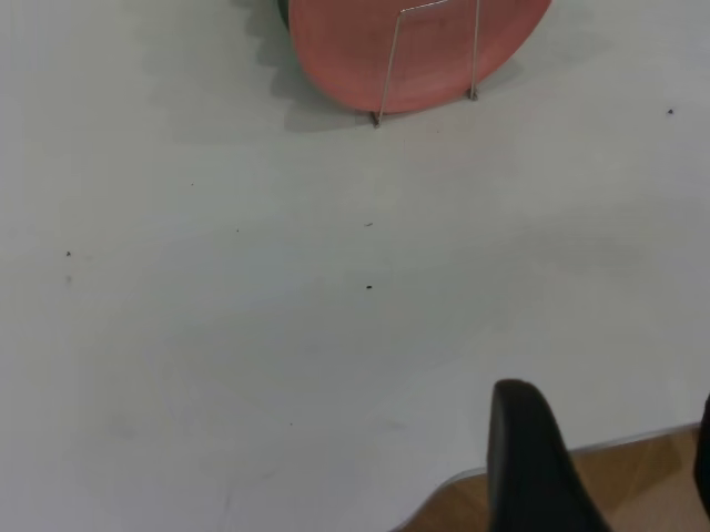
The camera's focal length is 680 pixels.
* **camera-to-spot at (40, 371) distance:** 43.9 cm
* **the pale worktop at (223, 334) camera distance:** 45.3 cm
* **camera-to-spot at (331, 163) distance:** 51.8 cm
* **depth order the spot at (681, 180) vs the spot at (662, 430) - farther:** the spot at (681, 180)
